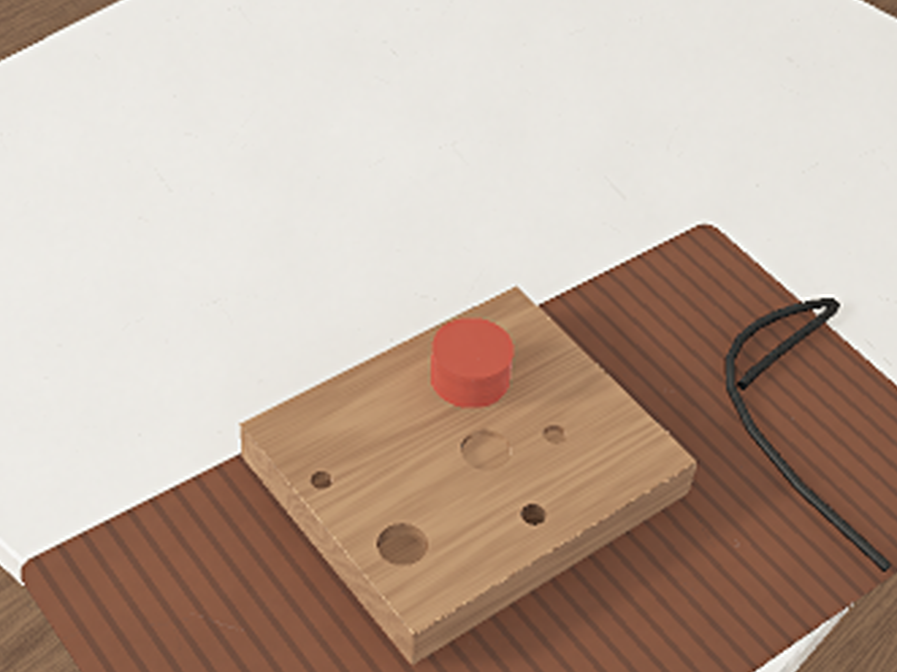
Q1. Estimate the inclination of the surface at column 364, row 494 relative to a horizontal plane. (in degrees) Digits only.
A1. 0

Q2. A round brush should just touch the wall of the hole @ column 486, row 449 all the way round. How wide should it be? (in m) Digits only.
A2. 0.027

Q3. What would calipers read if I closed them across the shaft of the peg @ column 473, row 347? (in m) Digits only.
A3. 0.044

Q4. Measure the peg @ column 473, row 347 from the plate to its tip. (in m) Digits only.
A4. 0.025

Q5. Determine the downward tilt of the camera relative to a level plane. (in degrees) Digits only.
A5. 47

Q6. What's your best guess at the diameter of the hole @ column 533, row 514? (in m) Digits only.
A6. 0.013

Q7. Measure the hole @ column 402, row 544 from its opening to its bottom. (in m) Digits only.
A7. 0.011

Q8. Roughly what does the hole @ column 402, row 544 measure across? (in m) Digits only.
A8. 0.026

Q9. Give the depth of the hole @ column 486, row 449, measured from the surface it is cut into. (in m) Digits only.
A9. 0.005

